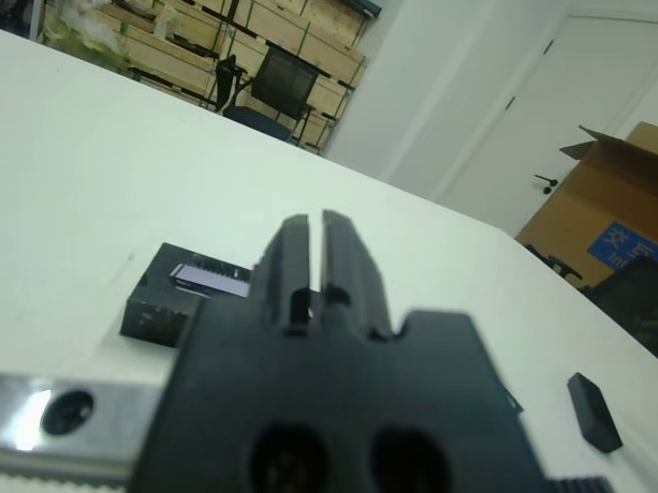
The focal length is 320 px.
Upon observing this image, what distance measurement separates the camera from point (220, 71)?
6.560 ft

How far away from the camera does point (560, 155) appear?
2188 mm

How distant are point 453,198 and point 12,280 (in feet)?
10.171

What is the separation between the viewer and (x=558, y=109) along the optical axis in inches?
90.73

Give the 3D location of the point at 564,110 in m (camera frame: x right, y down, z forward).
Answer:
(1.634, -0.947, 2.266)

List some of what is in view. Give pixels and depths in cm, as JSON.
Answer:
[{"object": "cardboard carton", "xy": [620, 191], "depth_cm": 175.1}, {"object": "office chair", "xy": [277, 84], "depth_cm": 230.5}]

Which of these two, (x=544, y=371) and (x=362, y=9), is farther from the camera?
(x=362, y=9)

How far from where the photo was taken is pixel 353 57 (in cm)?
252.9

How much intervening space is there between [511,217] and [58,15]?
3.160 metres

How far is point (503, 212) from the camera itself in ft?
8.003

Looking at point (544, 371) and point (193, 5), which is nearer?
point (544, 371)

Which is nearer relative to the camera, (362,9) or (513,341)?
(513,341)

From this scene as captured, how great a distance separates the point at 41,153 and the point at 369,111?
8.949 feet

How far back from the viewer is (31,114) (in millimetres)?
285

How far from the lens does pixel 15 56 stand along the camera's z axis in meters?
0.383

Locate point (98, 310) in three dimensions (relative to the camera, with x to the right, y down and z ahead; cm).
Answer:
(-12.1, 3.3, 15.9)

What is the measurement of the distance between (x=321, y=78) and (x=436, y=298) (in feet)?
8.550

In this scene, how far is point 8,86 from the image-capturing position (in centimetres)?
30.9
